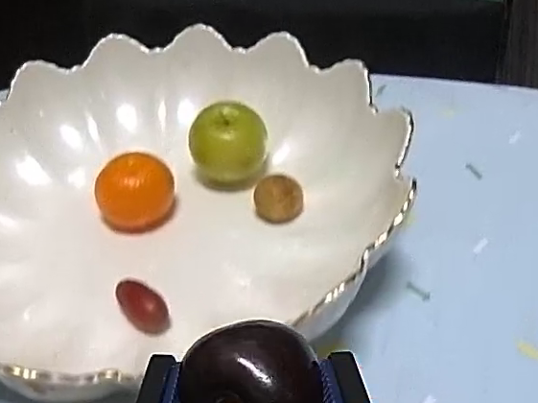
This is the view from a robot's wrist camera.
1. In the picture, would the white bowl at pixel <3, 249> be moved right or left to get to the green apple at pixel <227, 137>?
Right
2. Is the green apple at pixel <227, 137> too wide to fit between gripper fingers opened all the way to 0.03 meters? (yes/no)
Yes
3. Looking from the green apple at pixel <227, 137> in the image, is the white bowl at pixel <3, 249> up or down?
Down
